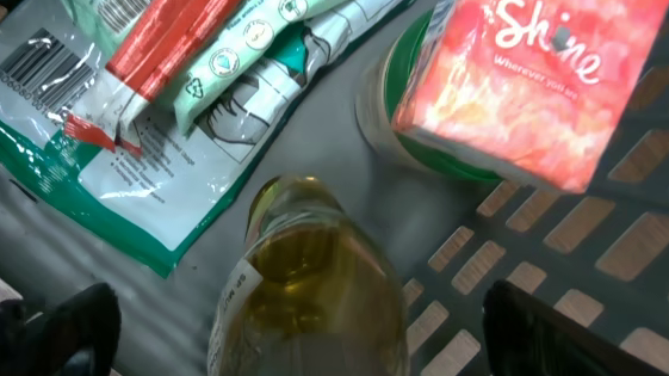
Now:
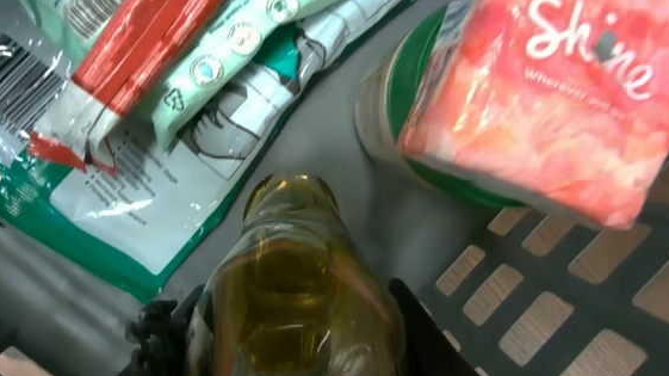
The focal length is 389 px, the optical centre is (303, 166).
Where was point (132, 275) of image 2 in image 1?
[150, 250]
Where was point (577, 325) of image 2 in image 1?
[548, 288]
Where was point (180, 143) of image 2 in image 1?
[197, 129]
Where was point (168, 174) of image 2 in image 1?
[186, 157]
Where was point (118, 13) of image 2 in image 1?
[148, 10]
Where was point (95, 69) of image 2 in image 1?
[127, 59]
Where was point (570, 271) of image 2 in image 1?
[545, 244]
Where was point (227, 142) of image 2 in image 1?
[240, 128]
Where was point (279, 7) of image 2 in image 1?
[290, 7]
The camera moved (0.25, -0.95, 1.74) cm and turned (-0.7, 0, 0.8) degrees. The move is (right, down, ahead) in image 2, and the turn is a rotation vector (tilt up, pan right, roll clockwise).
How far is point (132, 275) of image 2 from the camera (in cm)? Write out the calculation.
Match in image 1: (150, 250)
Lens distortion: small
With the camera's turn undone = (150, 250) rotated by (0.7, 0, -0.8) degrees = (152, 247)
Shift in y = 247 − 275 = -28 px
Pixels from centre = 247 − 166 = 81 px
Depth = (focal length × move down − pixels from centre × move ahead) / shift = (389 × (-0.95) − 81 × 1.74) / (-28) = (-369.55 − 140.94) / (-28) = -510.49 / (-28) = 18.2 cm
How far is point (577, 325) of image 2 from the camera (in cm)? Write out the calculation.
Match in image 1: (548, 288)
Lens distortion: small
With the camera's turn undone = (548, 288) rotated by (0.7, 0, -0.8) degrees = (549, 279)
Shift in y = 279 − 325 = -46 px
Pixels from centre = 279 − 166 = 113 px
Depth = (focal length × move down − pixels from centre × move ahead) / shift = (389 × (-0.95) − 113 × 1.74) / (-46) = (-369.55 − 196.62) / (-46) = -566.17 / (-46) = 12.3 cm
